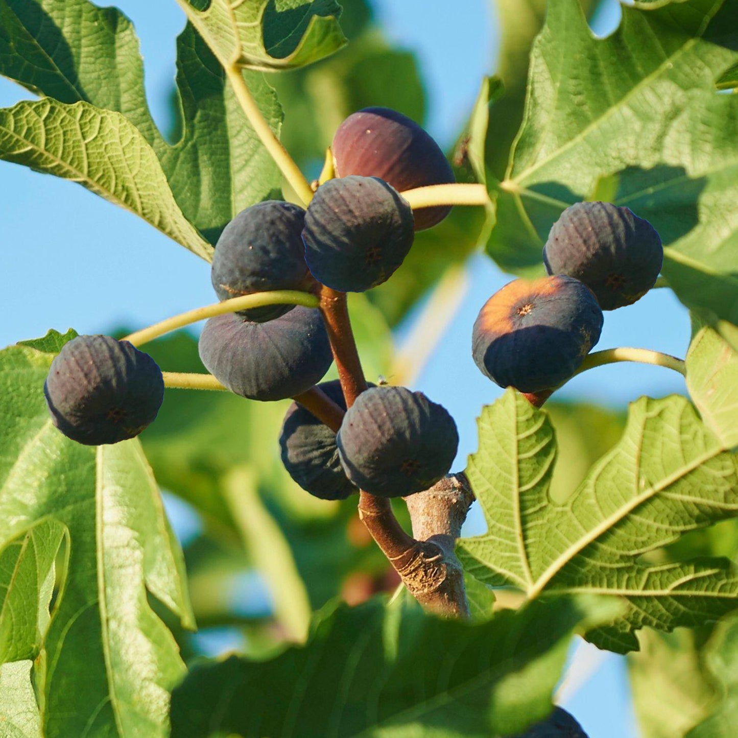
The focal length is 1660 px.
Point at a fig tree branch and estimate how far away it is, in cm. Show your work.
Position in the image: (378, 510)
Opposite edges: (323, 289), (446, 615)
Apparent span = sqrt((446 - 323)**2 + (615 - 289)**2) = 348 px
Actual span ~ 11.8 cm
Distance from the camera = focal length * actual span / apparent span = 1660 * 11.8 / 348 = 56.3 cm
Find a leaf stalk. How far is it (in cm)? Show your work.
Position in the image: (220, 310)
Opposite edges: (123, 339), (313, 295)
Apparent span = sqrt((313 - 123)**2 + (339 - 295)**2) = 195 px
Actual span ~ 6.5 cm
Distance from the camera = focal length * actual span / apparent span = 1660 * 6.5 / 195 = 55.3 cm
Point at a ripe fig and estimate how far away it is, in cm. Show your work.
Position in the image: (267, 353)
Opposite edges: (200, 355), (331, 353)
Apparent span = sqrt((331 - 200)**2 + (355 - 353)**2) = 131 px
Actual span ~ 4.6 cm
Distance from the camera = focal length * actual span / apparent span = 1660 * 4.6 / 131 = 58.3 cm
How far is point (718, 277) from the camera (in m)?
0.500
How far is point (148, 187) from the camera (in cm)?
61.6
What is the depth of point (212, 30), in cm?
61.4
